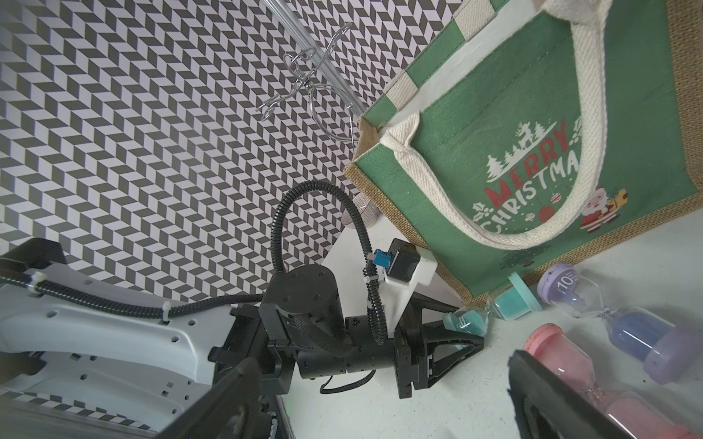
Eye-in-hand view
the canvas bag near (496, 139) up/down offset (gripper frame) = 6.2 cm up.
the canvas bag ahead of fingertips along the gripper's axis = 12.9 cm.
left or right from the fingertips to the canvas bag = Right.
